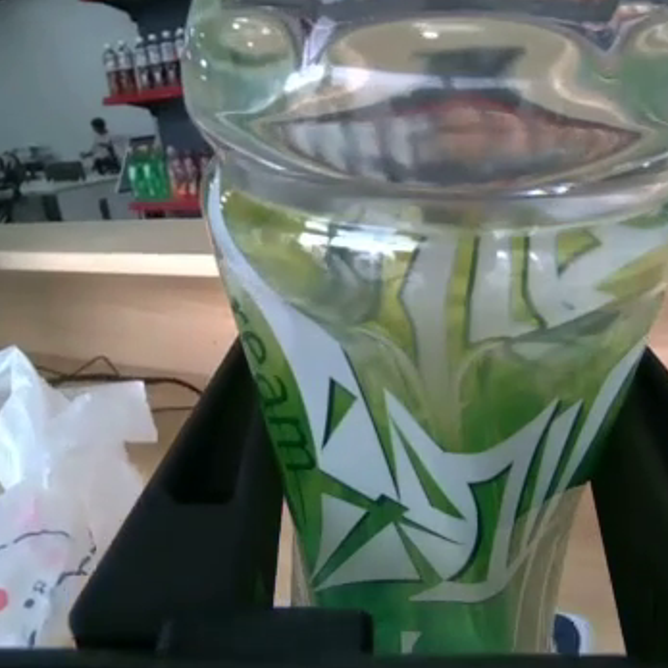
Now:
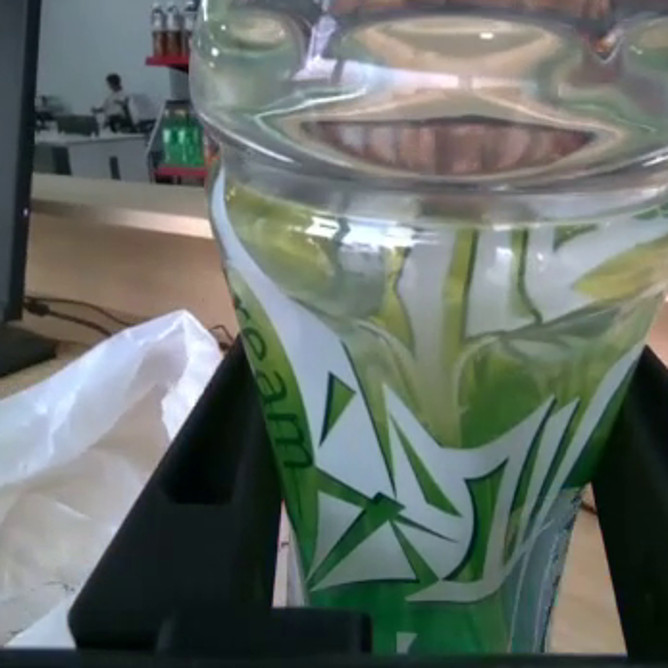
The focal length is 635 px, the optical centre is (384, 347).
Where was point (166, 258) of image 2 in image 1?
[68, 298]
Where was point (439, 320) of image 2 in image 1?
moved
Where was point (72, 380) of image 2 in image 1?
out of view
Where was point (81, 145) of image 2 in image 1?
[70, 190]
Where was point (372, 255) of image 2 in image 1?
moved
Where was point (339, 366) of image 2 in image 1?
moved
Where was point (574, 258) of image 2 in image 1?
moved
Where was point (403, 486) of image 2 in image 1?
moved
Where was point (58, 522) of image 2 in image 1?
out of view
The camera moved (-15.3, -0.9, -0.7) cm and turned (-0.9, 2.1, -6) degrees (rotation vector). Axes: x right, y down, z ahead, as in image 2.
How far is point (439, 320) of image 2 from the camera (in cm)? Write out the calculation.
In image 1: it moved, so can't triangulate
Depth by eye ≈ 7.0 cm
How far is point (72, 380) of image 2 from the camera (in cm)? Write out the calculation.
In image 1: out of view, so can't triangulate
Depth by eye ≈ 46.6 cm
